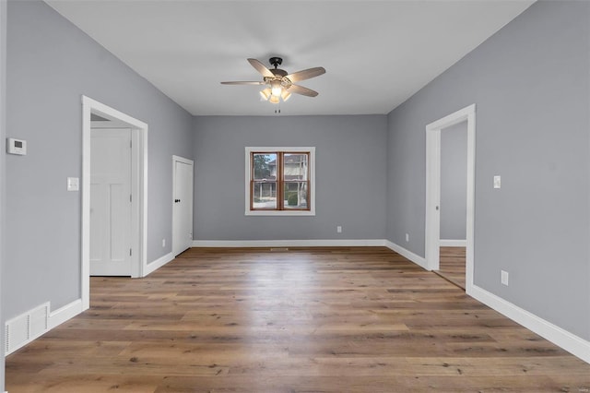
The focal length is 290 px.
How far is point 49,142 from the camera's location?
2479 millimetres

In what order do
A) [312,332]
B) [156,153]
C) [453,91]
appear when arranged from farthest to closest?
[156,153] → [453,91] → [312,332]

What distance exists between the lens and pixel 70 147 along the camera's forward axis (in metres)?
2.72

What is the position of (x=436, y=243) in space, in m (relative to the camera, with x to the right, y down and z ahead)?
(2.12, 0.70, 4.38)

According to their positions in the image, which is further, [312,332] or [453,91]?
[453,91]

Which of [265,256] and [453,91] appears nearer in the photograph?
[453,91]

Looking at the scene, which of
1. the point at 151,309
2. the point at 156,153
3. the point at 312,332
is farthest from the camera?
the point at 156,153

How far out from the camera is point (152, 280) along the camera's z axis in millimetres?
3898

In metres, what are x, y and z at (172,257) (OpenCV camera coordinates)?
(-2.14, 1.07, 5.13)

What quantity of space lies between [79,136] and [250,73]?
2.10 metres

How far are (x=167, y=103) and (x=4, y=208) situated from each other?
3.81 meters

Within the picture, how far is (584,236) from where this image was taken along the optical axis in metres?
2.04

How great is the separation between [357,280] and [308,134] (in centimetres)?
340

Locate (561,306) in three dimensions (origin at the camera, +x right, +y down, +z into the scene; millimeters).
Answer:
(2024, 836, 2219)

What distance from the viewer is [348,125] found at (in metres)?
6.17

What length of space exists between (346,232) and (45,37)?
5.35m

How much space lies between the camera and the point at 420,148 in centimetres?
468

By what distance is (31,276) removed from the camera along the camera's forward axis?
2.30m

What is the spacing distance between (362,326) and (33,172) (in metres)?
2.99

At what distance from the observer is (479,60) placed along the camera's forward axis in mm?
3172

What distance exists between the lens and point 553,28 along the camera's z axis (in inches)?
90.2

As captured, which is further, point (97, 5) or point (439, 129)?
point (439, 129)

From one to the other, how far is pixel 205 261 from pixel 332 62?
3.65 metres
